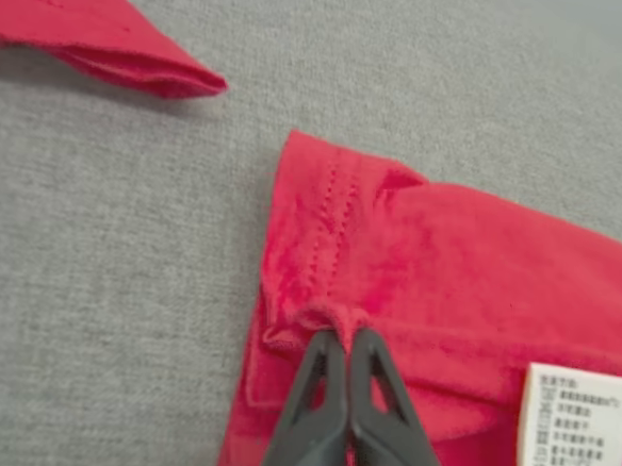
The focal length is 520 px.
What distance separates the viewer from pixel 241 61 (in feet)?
0.543

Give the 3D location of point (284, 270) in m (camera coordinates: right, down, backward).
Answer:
(-0.006, 0.009, -0.121)

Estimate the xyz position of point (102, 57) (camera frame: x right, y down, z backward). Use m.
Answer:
(-0.046, -0.039, -0.127)

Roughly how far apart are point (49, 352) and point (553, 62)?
26.6 centimetres

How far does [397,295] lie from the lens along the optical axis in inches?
4.88

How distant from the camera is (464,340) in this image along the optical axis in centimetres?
11.4

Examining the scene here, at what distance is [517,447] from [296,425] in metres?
0.063

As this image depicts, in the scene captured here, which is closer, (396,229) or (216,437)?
(216,437)

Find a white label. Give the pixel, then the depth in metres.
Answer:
(574, 444), 0.101 metres

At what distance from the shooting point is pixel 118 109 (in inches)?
5.40

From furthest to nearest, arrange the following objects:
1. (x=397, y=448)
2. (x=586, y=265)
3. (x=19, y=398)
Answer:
(x=586, y=265) > (x=19, y=398) > (x=397, y=448)

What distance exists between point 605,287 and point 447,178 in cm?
6.0

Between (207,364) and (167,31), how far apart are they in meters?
0.101

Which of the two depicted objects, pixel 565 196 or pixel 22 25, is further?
pixel 565 196

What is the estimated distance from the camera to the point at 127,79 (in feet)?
0.446

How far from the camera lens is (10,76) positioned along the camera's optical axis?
131 millimetres

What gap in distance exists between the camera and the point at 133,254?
0.116 m

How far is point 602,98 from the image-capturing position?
26.5 cm
